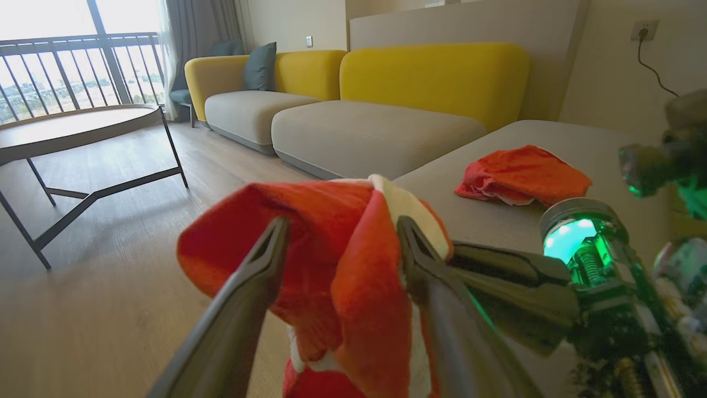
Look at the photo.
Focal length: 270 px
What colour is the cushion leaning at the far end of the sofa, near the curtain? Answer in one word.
Teal
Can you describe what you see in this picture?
A gripper is holding a piece of red and white fabric in a living room with a sectional sofa, a low table and a balcony beyond the window.
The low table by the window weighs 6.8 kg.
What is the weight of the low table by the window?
The low table by the window weighs 6.8 kg.
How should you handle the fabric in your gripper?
Grip it gently and avoid snagging it.
Depth reading at the yellow-backed sofa seen at <381, 82>?
1.65 m.
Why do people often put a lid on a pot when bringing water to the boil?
A lid traps heat, so the water boils sooner.
